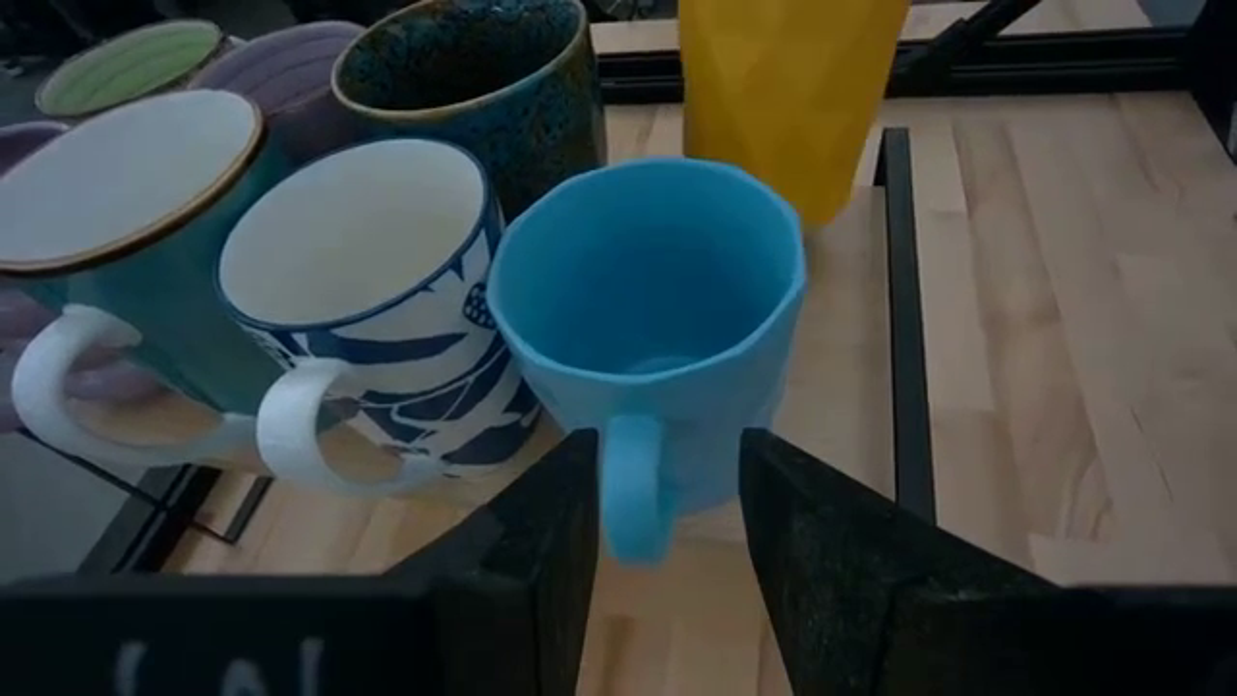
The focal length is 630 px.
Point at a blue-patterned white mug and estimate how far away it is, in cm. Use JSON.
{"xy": [358, 250], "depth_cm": 18.0}
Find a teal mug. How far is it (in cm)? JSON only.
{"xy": [126, 200], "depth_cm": 19.6}
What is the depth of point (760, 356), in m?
0.156
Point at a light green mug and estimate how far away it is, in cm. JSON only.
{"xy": [143, 60], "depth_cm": 29.3}
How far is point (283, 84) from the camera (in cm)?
27.7
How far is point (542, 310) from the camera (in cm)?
19.7
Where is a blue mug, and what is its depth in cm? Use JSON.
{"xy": [650, 269], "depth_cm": 21.7}
